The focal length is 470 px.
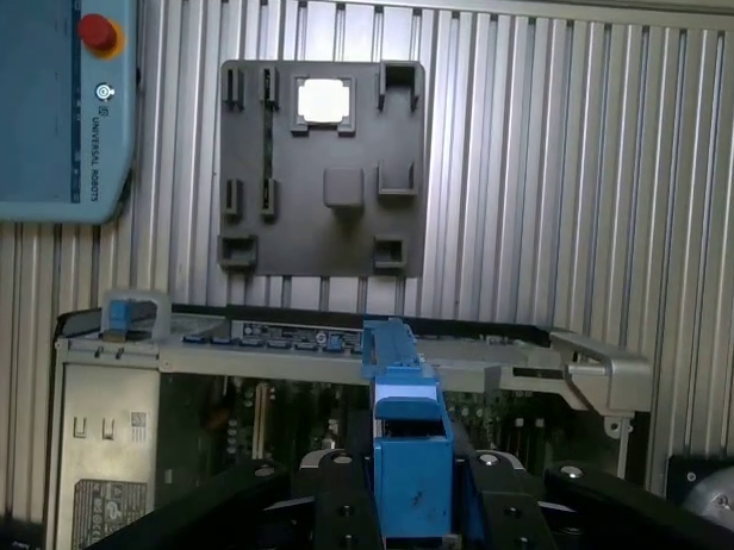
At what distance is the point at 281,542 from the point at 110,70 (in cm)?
47.4

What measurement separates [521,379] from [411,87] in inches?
11.93

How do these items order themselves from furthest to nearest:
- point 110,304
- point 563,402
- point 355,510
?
1. point 563,402
2. point 110,304
3. point 355,510

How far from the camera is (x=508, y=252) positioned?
484 millimetres

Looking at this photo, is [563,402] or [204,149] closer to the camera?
[563,402]

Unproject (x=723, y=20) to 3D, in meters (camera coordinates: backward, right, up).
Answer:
(-0.492, 0.375, 0.268)

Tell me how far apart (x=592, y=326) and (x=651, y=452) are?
154 millimetres

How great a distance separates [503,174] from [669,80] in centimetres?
20.2

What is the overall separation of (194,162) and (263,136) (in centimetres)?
7.7

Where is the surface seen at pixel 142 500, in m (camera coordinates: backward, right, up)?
(-0.323, -0.157, -0.158)

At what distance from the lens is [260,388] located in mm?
461

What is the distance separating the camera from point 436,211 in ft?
1.588

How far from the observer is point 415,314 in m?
0.487

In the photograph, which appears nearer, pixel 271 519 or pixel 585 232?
pixel 271 519

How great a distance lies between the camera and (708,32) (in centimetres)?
49.0

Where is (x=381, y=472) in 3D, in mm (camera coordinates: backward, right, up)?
(-113, 4, -48)

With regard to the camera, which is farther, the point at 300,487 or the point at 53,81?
the point at 53,81

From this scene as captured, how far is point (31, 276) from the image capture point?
489 millimetres

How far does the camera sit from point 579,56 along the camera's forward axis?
48.6cm

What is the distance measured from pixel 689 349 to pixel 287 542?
1.744ft

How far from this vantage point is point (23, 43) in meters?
0.438

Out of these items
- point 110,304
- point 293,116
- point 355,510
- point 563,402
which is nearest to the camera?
point 355,510

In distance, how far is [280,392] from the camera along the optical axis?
470 millimetres
